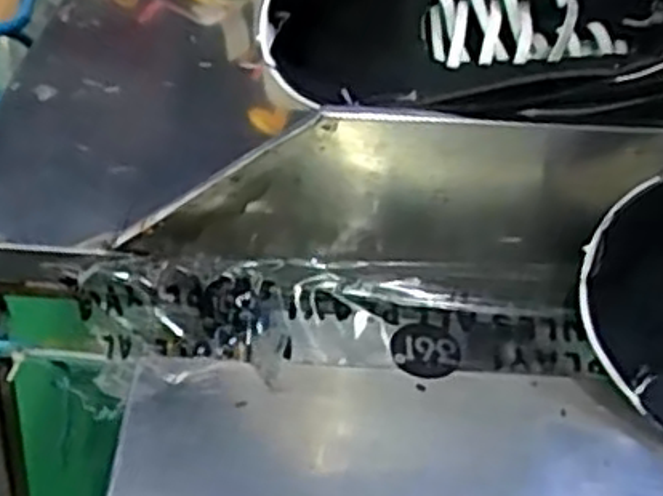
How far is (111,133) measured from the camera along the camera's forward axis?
1.964 feet

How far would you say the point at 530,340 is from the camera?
0.470 meters

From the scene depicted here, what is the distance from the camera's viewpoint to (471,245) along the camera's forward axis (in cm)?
47.8

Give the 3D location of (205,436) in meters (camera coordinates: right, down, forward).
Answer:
(-0.054, 0.081, 0.405)

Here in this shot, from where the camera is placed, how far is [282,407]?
0.425 meters

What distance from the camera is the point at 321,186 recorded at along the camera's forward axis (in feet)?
1.475

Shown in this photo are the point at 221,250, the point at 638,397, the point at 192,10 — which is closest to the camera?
the point at 638,397

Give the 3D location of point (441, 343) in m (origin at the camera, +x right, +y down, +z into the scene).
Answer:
(0.053, 0.046, 0.462)

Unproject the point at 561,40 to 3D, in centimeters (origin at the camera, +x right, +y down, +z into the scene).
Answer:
(11.7, -10.6, 48.1)

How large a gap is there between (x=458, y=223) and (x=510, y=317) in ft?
0.183

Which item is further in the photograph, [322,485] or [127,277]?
[127,277]

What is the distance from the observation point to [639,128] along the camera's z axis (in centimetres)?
43.8

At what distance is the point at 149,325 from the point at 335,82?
162 millimetres

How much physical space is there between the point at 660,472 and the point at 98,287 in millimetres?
287

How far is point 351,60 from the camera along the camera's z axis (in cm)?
45.6

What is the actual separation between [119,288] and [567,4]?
271 mm

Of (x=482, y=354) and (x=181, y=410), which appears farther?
(x=482, y=354)

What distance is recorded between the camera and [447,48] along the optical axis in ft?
1.556

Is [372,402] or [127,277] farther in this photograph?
[127,277]

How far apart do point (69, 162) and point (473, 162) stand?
265mm

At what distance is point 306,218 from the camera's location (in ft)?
1.529

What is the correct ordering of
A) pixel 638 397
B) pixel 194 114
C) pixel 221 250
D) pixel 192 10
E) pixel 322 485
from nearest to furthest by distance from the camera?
1. pixel 322 485
2. pixel 638 397
3. pixel 221 250
4. pixel 194 114
5. pixel 192 10

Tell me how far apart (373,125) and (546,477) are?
0.169m
